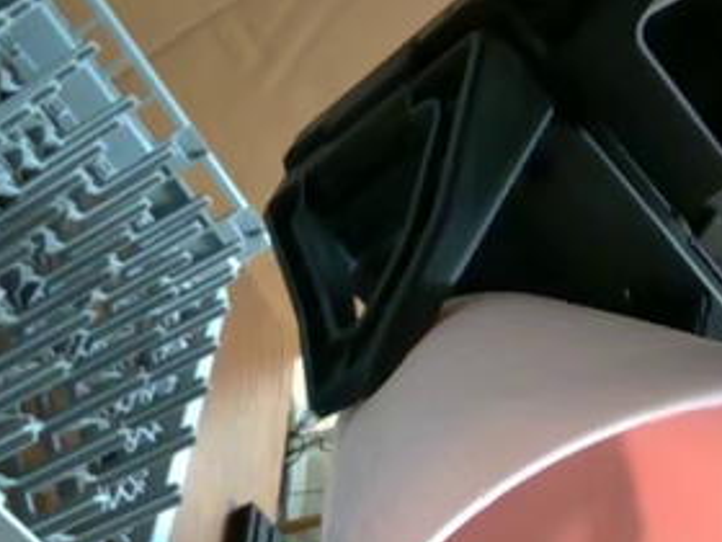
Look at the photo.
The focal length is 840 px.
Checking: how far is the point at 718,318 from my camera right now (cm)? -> 18.4
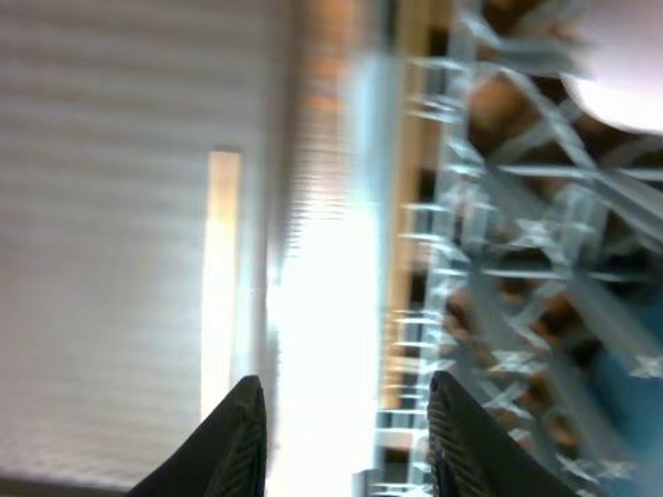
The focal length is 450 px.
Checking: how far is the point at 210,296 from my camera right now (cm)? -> 26.9
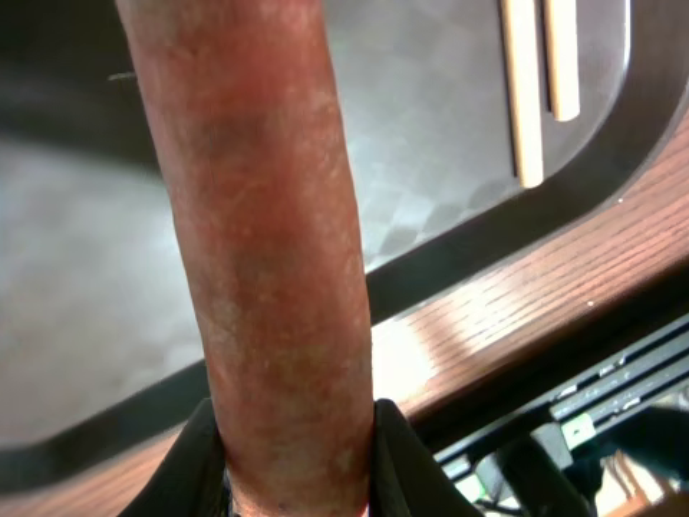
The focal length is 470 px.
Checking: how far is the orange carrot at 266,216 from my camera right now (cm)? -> 6.6
